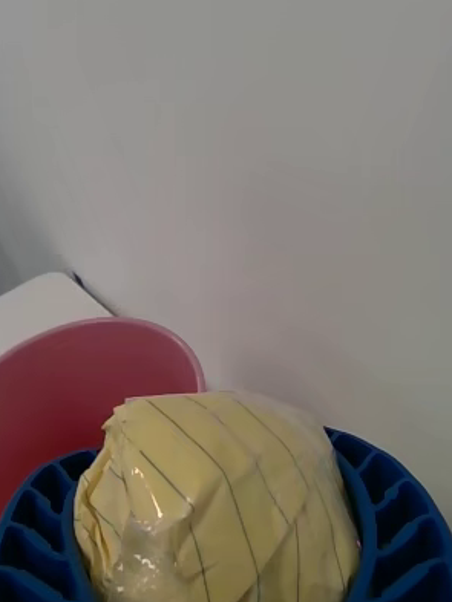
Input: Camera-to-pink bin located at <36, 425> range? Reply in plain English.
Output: Looking through the camera, the pink bin located at <36, 425> is about 0.451 m away.
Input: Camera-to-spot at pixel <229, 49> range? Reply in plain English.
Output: Looking through the camera, the spot at pixel <229, 49> is about 0.356 m away.
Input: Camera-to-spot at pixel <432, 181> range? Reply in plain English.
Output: Looking through the camera, the spot at pixel <432, 181> is about 0.290 m away.
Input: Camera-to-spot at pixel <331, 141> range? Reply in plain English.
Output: Looking through the camera, the spot at pixel <331, 141> is about 0.330 m away.
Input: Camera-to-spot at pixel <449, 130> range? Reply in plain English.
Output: Looking through the camera, the spot at pixel <449, 130> is about 0.268 m away.
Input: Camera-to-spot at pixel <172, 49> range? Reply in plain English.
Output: Looking through the camera, the spot at pixel <172, 49> is about 0.404 m away.
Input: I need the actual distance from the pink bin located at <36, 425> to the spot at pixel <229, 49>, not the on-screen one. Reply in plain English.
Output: A straight line from the pink bin located at <36, 425> to the spot at pixel <229, 49> would be 0.299 m long.
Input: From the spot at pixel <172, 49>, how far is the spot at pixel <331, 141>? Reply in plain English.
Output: The 3D distance between the spot at pixel <172, 49> and the spot at pixel <331, 141> comes to 0.148 m.
